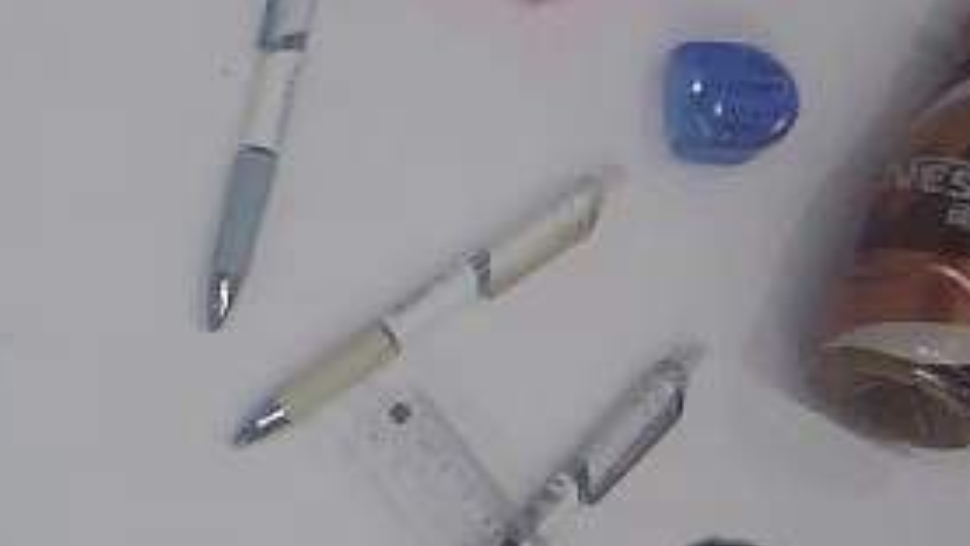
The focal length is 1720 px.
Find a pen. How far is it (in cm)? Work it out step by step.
Position in the image: (562, 225)
Endpoints: (235, 444), (615, 188)
Size in pixels = √((615 - 235)² + (444 - 188)²) = 458 px
Physical size ≈ 14.2 cm
Depth = focal length · physical size / size in pixels = 1720 · 14.2 / 458 = 53.3 cm
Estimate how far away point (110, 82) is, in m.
0.510
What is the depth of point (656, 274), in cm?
52.8
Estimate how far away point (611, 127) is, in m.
0.539
